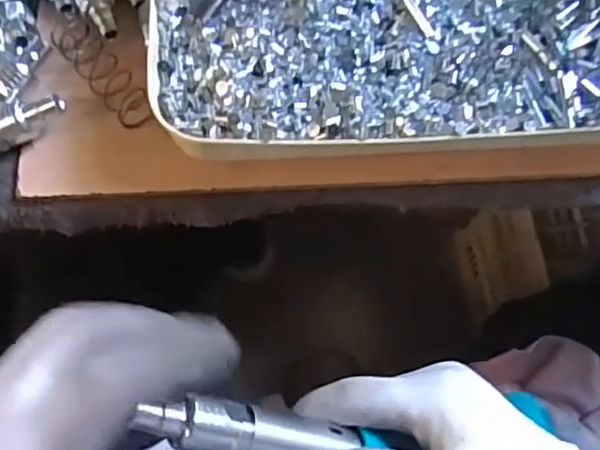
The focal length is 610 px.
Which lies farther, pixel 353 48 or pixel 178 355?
pixel 353 48

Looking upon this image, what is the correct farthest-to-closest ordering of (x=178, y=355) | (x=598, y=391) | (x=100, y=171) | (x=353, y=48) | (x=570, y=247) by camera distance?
(x=570, y=247), (x=598, y=391), (x=100, y=171), (x=353, y=48), (x=178, y=355)

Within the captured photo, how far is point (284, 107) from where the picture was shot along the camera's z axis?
0.305 meters

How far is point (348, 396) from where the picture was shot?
10.67 inches

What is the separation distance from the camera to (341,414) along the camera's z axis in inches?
10.61

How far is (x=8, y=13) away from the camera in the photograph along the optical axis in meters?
0.378

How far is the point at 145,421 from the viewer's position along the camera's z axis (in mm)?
217

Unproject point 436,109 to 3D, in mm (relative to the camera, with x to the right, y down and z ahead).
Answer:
(71, -58, 313)

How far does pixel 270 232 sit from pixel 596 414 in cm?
53.1

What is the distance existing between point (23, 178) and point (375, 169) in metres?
0.200

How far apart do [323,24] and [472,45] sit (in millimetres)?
79

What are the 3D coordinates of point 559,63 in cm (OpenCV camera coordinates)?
(13.7, -8.4, 32.1)

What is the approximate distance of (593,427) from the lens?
1.517 ft

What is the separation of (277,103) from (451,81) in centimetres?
9.2

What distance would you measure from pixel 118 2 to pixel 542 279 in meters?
0.531

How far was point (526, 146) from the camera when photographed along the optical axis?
33.1 centimetres

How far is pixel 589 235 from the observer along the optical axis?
70.4 centimetres

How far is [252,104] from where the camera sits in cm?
30.4

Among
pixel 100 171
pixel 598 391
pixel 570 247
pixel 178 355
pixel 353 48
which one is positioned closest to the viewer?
pixel 178 355

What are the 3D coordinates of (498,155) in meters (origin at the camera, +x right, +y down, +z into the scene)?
(0.113, -0.038, 0.343)

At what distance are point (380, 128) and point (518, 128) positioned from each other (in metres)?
0.073

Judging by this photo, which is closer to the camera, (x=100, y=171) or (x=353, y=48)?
(x=353, y=48)

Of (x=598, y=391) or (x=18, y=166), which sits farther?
(x=598, y=391)
